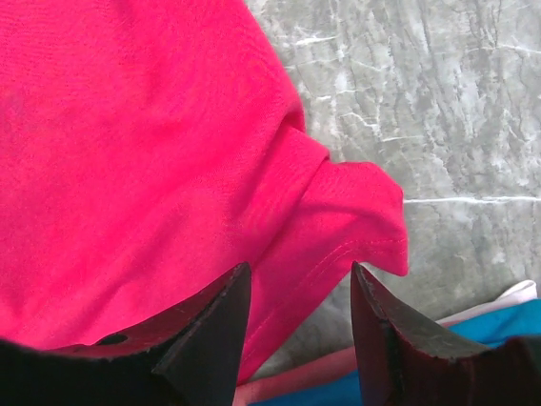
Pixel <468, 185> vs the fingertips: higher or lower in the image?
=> Higher.
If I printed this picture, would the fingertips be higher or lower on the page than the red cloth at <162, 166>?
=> Lower.
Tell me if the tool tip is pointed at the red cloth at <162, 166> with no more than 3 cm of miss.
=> Nope.
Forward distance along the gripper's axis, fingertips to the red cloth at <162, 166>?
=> 1.5 in.
